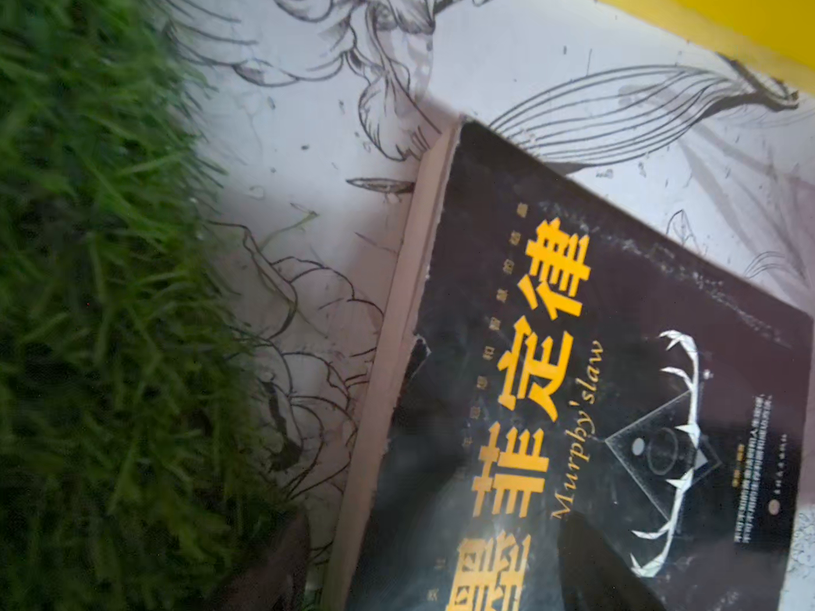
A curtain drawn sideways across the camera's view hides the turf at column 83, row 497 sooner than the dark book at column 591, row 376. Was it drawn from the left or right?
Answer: Left
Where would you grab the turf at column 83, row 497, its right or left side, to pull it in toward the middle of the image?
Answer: Right
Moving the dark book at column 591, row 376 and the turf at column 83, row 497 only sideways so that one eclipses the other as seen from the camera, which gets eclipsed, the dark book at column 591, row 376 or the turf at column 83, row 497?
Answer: The dark book
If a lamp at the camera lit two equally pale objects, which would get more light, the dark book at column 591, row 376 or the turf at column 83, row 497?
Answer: The turf
